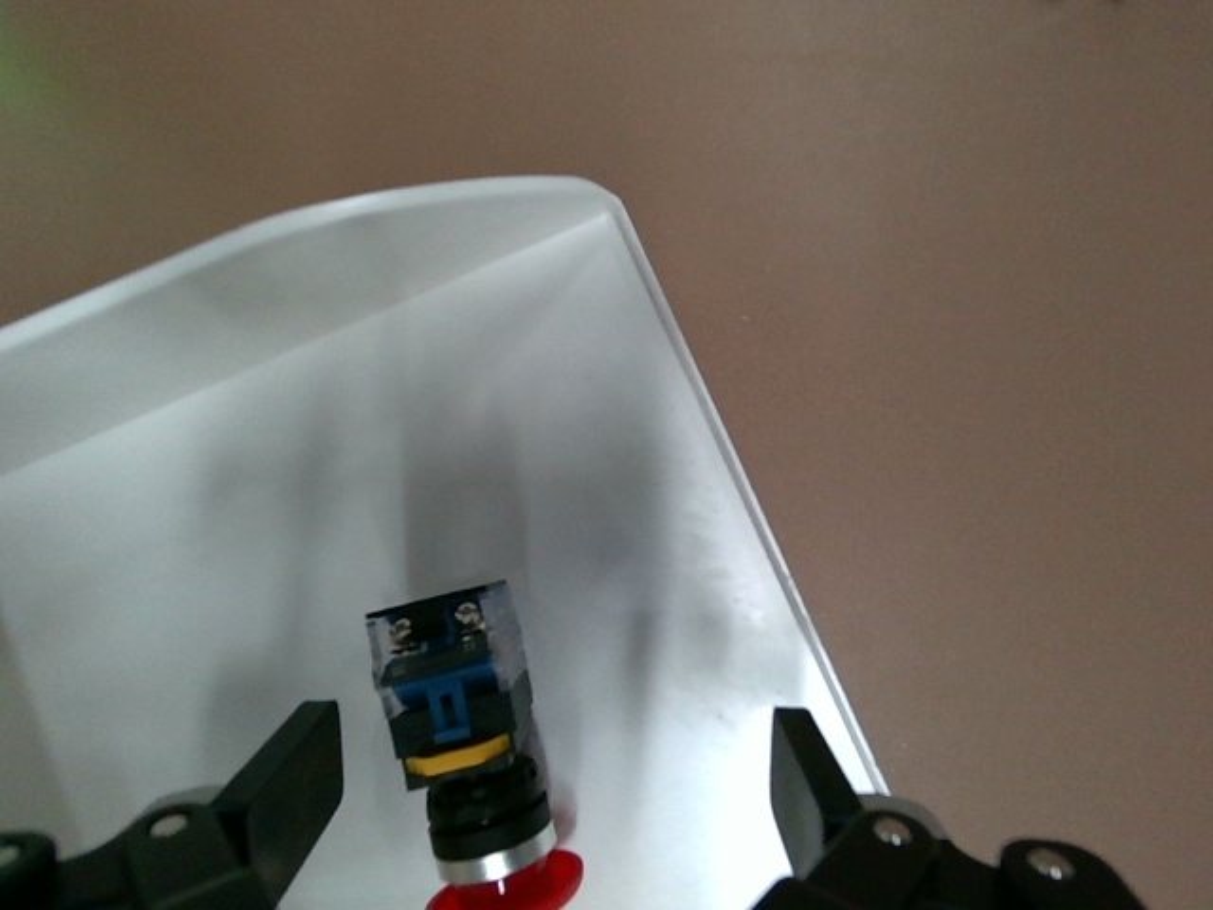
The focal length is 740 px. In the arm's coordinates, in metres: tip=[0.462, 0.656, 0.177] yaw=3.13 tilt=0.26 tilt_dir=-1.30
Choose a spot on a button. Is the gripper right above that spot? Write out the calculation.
Button: at (465, 749)
Going straight down, the gripper lands at: (581, 693)
Offset right in the picture ≈ -0.023 m
Offset up in the picture ≈ -0.006 m
Picture right, in the arm's axes = (cos(yaw), sin(yaw)) = (cos(3.13), sin(3.13)) = (-1.000, 0.012)
Picture up, in the arm's axes = (-sin(yaw), cos(yaw)) = (-0.012, -1.000)
Move = offset right · picture right + offset up · picture up = -0.023 · (-1.000, 0.012) + (-0.006) · (-0.012, -1.000) = (0.023, 0.006) m
New position = tip + move = (0.462, 0.656) + (0.023, 0.006) = (0.485, 0.662) m
Distance to move = √(0.023² + 0.006²) = 0.024 m
Lined up (within 0.02 m)? 0.024 ≥ 0.02, so no
